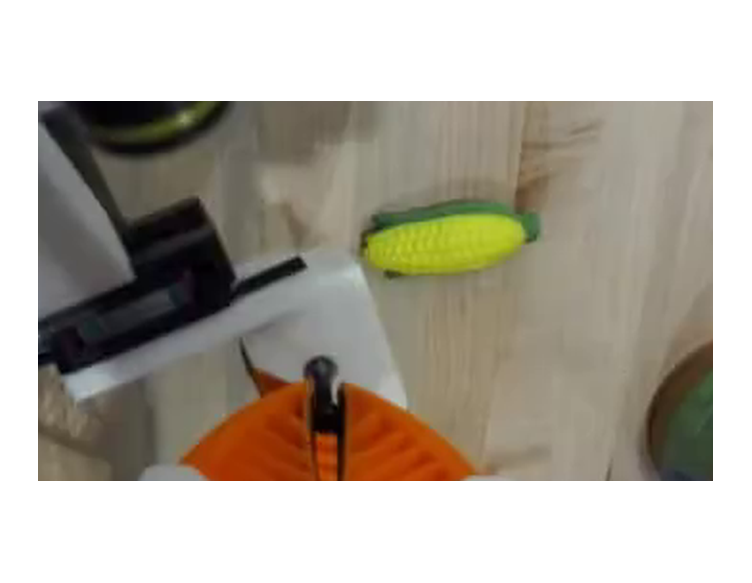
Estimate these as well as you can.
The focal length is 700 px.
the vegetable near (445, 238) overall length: 9.6 cm
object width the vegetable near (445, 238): 3.9 cm
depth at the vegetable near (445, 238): 35.8 cm
